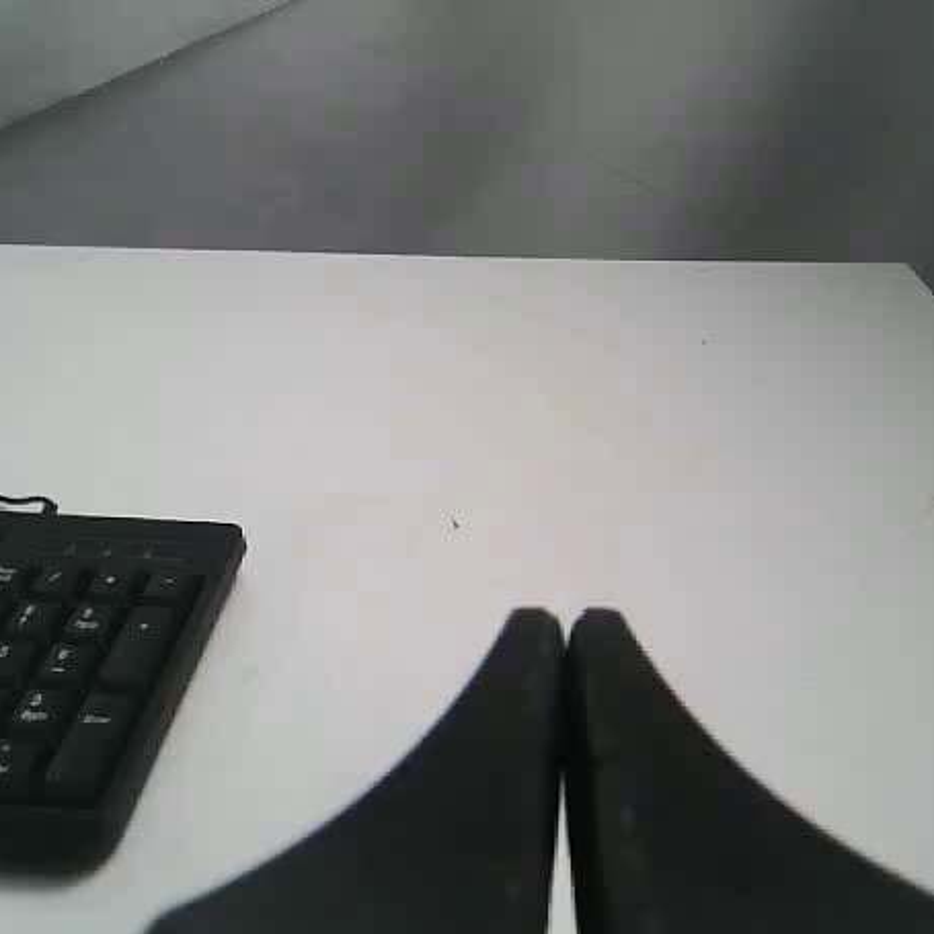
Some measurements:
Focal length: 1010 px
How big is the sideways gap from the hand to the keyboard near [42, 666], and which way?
Estimate: 6.6 inches left.

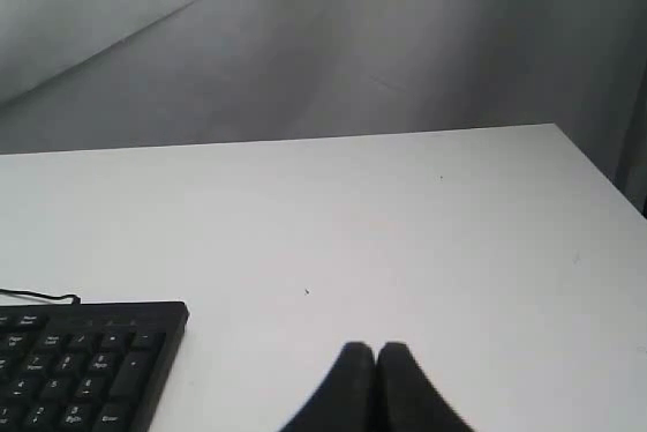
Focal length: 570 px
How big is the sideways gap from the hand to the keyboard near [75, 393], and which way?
Estimate: 6.6 inches left.

